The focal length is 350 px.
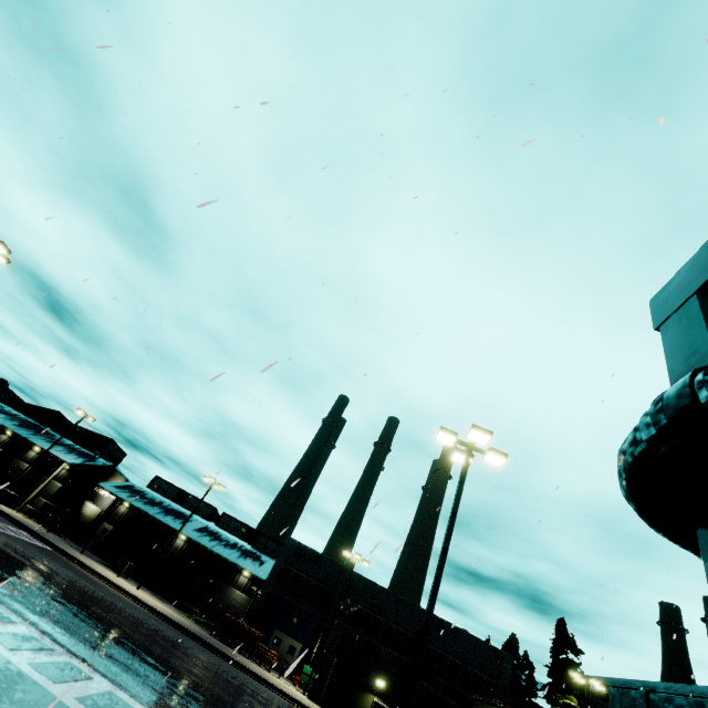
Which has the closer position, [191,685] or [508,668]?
[191,685]

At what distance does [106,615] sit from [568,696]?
112 ft

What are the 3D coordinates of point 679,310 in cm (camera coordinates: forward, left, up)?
(679, -625, 84)

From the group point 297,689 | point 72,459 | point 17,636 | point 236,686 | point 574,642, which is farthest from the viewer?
point 72,459

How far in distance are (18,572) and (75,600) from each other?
8.86ft

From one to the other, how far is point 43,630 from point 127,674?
9.30 feet

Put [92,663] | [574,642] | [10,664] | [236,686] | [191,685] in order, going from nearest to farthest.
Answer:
1. [10,664]
2. [92,663]
3. [191,685]
4. [236,686]
5. [574,642]

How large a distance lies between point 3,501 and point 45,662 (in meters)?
33.5

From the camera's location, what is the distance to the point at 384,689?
86.5ft

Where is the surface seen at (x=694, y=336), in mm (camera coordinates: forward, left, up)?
(6121, -5882, 296)

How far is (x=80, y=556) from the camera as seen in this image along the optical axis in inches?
1110

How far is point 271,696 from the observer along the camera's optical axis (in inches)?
814

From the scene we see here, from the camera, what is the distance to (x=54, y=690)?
7.60m

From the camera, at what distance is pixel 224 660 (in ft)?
74.8

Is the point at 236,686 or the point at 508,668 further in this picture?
the point at 508,668

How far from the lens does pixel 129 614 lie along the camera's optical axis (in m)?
19.8

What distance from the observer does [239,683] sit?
62.6 feet

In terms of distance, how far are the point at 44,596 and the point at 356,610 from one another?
99.5ft

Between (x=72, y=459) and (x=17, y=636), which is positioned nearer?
(x=17, y=636)

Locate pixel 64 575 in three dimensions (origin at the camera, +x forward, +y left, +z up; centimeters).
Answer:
(1964, 1605, -1231)

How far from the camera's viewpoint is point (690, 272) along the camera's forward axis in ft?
22.4

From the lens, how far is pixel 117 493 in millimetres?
42500

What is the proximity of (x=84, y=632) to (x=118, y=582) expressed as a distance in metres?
18.5
